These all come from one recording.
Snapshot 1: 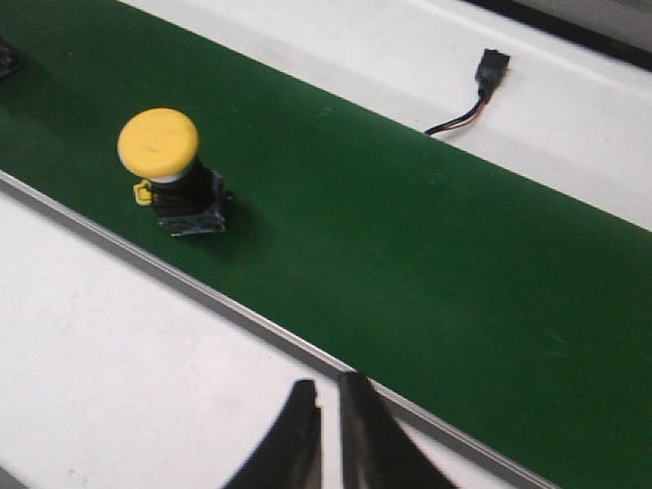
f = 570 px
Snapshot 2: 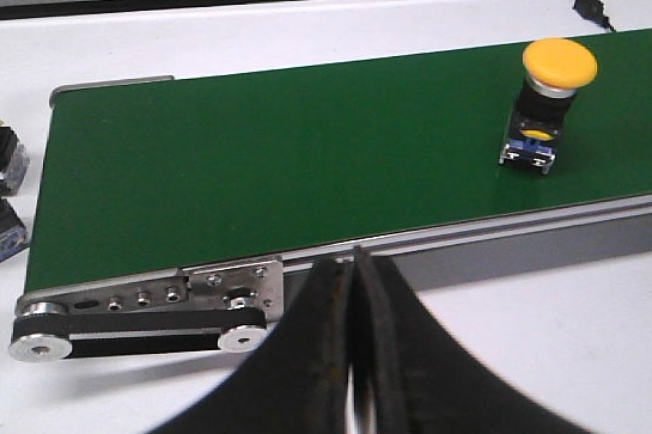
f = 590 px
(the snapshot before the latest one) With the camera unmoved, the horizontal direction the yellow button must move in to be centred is right.
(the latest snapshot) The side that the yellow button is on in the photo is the right.
